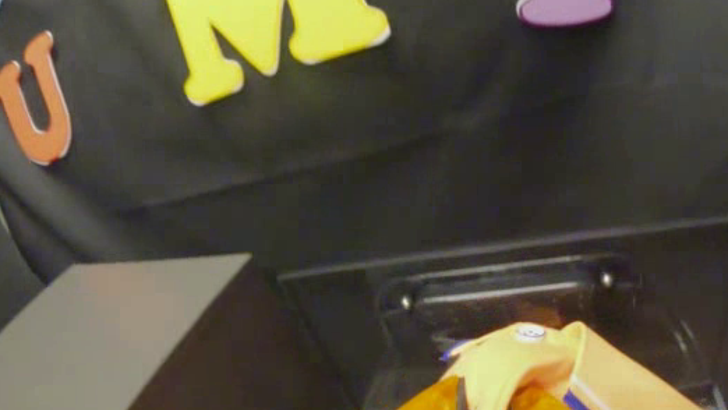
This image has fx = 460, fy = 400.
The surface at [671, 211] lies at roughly 0.581 metres from the camera.
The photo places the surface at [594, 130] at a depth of 0.574 metres.
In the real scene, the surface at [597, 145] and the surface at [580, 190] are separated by 0.084 metres, point to point.
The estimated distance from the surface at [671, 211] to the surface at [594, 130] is 0.197 metres.
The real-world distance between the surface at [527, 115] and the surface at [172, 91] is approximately 0.570 metres.
